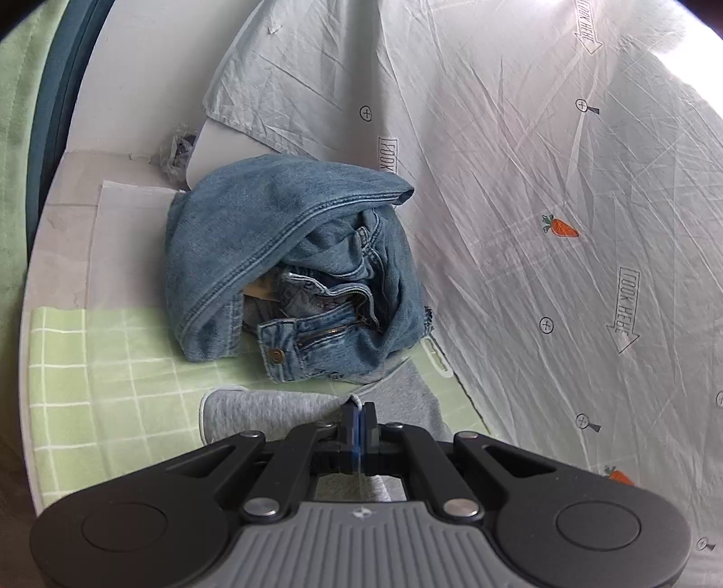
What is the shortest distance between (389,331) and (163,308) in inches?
9.98

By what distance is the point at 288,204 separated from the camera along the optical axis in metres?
0.316

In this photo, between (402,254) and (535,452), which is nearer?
(402,254)

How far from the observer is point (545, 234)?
518 mm

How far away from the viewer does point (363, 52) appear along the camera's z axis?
15.01 inches

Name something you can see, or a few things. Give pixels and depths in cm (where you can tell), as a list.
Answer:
- grey garment (271, 412)
- green sheet (113, 385): 24.4 cm
- jeans (294, 272): 32.1 cm

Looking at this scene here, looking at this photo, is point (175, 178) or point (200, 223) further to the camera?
point (175, 178)

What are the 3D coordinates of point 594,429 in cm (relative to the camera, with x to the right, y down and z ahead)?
(43.0, 18.2, 48.9)

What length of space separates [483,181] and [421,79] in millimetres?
210

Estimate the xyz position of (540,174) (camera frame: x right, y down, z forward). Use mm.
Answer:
(321, -278, 493)

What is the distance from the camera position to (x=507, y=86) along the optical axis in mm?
437

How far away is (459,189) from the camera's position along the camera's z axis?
54.4cm

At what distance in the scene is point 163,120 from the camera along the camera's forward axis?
1.267 feet

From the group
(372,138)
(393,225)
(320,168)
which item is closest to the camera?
(320,168)

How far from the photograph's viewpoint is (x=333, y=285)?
33.1 centimetres

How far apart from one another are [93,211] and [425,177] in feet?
1.735

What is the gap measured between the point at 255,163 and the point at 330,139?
0.211m

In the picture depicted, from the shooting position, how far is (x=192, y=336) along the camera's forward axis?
27.7cm
